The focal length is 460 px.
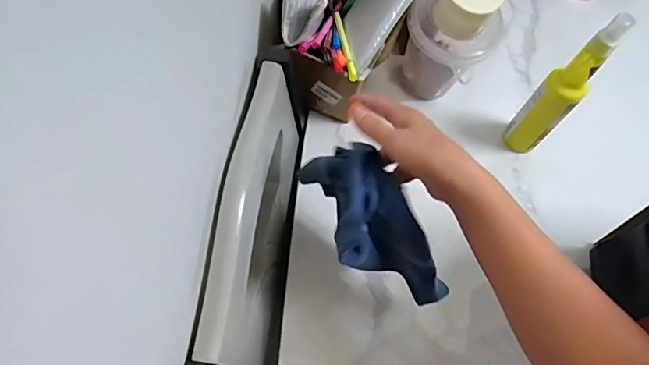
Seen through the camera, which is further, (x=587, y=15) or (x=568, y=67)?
(x=587, y=15)

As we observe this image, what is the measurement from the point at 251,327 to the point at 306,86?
1.099ft

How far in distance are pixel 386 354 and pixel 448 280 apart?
11.9 cm

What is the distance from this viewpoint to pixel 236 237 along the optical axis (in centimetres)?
43.5

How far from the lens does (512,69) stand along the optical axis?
75.2cm

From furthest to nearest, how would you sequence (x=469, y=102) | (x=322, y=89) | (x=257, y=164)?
(x=469, y=102)
(x=322, y=89)
(x=257, y=164)

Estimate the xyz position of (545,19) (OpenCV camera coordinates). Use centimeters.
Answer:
(39.4, -29.2, 81.5)

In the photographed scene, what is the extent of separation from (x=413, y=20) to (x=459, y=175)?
29.1 cm

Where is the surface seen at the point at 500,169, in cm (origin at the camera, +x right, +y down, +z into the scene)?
(26.6, -1.9, 69.2)

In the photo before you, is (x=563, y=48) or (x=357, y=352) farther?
(x=563, y=48)

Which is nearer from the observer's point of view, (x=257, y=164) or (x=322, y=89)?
(x=257, y=164)

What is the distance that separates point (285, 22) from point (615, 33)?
0.361 meters

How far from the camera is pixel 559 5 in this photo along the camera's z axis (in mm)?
842

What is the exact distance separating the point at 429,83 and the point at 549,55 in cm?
23.8

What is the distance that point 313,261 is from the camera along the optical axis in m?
0.575

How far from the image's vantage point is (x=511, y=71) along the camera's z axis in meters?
0.752

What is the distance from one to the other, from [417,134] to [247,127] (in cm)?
17.9

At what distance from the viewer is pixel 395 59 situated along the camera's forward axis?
0.712m

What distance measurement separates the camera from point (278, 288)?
578 millimetres

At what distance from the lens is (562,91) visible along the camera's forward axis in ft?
1.865

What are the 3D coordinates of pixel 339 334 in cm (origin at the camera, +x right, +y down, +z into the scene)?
(1.8, 18.3, 54.9)

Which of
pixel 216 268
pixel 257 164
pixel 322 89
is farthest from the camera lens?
pixel 322 89

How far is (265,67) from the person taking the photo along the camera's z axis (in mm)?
524
